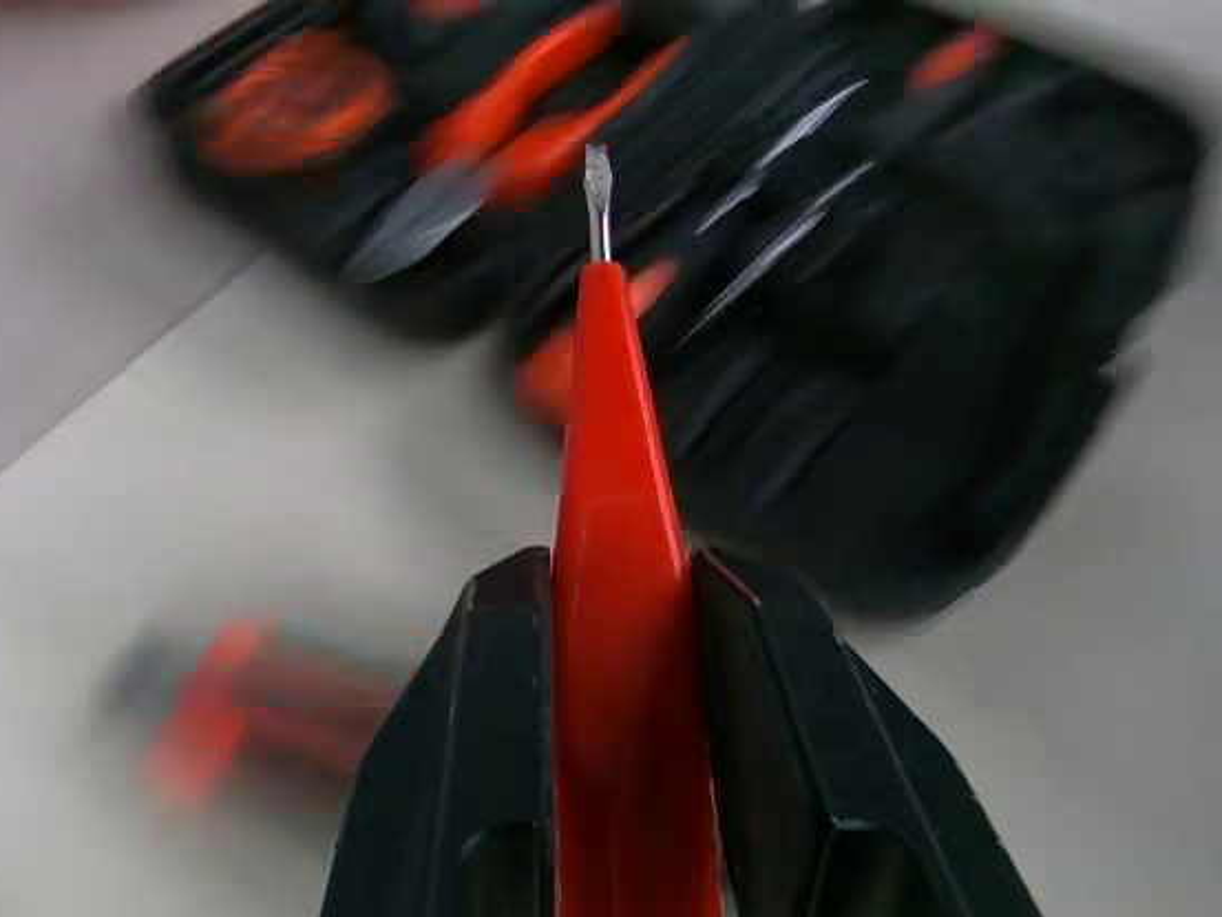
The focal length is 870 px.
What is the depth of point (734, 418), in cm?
21.2
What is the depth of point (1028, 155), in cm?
26.6
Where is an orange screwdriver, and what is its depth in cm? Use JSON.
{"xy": [617, 666], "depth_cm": 8.5}
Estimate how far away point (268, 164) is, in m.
0.24
